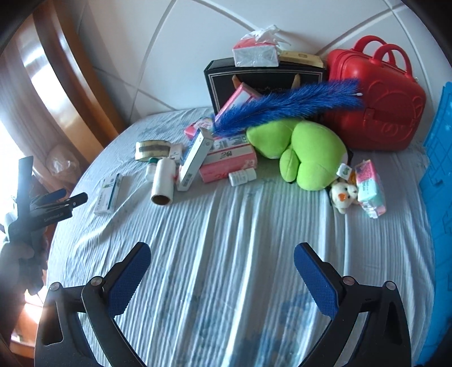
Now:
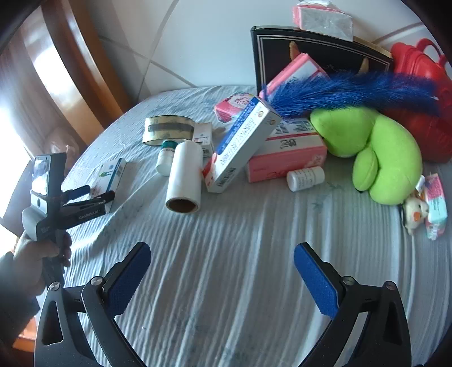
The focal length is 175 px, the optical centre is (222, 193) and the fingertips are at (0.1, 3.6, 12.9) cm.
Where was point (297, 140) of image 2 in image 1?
[232, 151]
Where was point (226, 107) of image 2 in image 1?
[191, 131]
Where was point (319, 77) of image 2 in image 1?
[253, 101]
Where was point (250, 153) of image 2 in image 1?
[198, 164]
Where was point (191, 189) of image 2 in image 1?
[167, 189]
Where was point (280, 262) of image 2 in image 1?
[221, 232]
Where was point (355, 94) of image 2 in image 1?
[277, 111]
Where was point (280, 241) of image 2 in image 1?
[222, 219]
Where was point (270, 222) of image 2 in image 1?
[216, 207]
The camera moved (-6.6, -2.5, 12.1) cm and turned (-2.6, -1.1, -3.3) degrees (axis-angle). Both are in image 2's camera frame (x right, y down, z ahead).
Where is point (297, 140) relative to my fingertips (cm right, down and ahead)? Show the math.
Same point in image 1: (232, 151)
Lens distortion: too large to triangulate
Depth by eye ~ 20.7 cm
Right of the camera ~ 9.8 cm
Down from the camera ~ -7.0 cm
From the fingertips = (right, down, depth) - fingertips = (9.8, -7.0, 20.7) - (0.1, 3.6, 12.9) = (9.7, -10.6, 7.8) cm
Is that point where the fingertips would close? no
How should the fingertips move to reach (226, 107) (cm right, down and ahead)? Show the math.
Same point in image 1: (191, 131)
Lens distortion: too large to triangulate
Depth by eye ~ 28.7 cm
Right of the camera ~ 0.6 cm
Down from the camera ~ -15.4 cm
From the fingertips = (right, down, depth) - fingertips = (0.6, -15.4, 28.7) - (0.1, 3.6, 12.9) = (0.5, -19.0, 15.8) cm
Is that point where the fingertips would close? no
